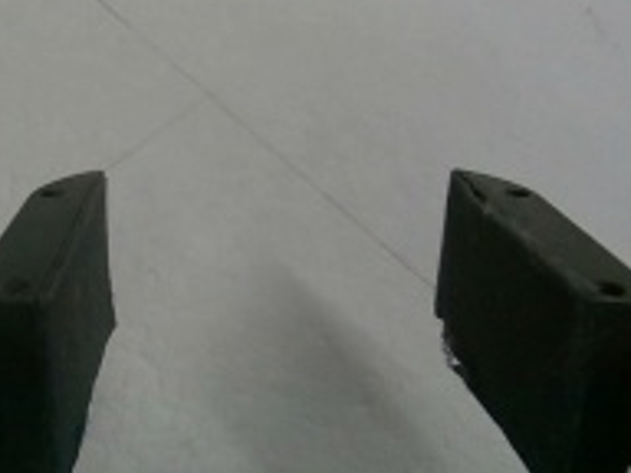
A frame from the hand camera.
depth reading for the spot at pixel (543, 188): 15.9 centimetres
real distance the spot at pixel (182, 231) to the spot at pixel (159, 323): 2.0 centimetres
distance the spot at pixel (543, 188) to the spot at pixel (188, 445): 9.1 centimetres
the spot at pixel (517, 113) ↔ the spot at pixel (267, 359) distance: 8.2 centimetres
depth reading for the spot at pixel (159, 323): 13.2 centimetres
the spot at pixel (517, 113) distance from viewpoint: 16.8 centimetres
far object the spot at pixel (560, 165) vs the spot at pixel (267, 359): the spot at pixel (560, 165)
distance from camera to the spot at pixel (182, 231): 14.2 centimetres
